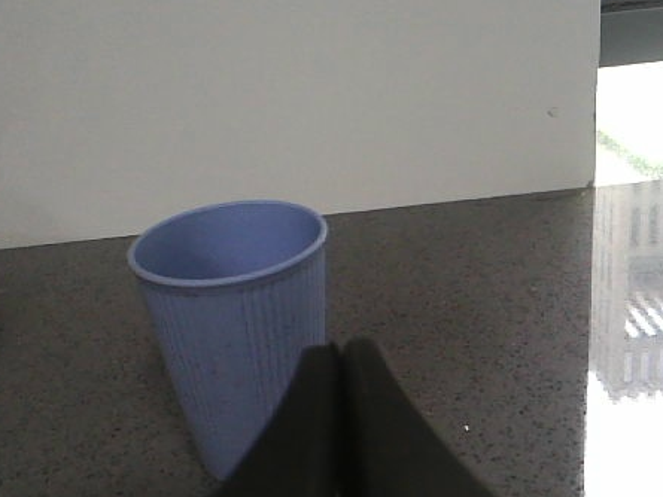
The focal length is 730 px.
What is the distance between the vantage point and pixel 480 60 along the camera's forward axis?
1.781ft

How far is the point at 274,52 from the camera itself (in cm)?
53.8

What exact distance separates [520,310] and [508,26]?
22.5cm

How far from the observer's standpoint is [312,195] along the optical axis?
58.7 centimetres

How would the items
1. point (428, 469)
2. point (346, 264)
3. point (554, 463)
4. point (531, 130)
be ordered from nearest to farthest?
point (428, 469), point (554, 463), point (346, 264), point (531, 130)

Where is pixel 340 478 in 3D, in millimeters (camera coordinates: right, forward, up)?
(1, 91, -28)

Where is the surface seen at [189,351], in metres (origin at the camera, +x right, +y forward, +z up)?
(-0.054, 0.286, -0.040)

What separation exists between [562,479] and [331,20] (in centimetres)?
35.6

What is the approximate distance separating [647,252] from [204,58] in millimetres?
341

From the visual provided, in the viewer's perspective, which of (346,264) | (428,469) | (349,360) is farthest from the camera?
(346,264)

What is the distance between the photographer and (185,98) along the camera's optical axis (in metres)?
0.55

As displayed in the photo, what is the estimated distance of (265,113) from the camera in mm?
558

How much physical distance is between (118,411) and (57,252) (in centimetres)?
22.7

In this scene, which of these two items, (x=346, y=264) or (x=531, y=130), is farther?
(x=531, y=130)

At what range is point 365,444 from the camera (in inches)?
3.34

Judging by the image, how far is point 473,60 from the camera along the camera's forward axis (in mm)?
543

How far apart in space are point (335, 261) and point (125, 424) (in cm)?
19.1

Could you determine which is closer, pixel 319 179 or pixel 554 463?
pixel 554 463

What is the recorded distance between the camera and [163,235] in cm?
32.4

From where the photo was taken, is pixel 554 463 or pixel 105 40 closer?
pixel 554 463

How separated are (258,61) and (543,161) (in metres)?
0.24

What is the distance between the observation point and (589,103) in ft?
1.84

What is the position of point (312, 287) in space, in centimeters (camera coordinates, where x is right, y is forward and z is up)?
(-0.8, 29.0, -1.6)
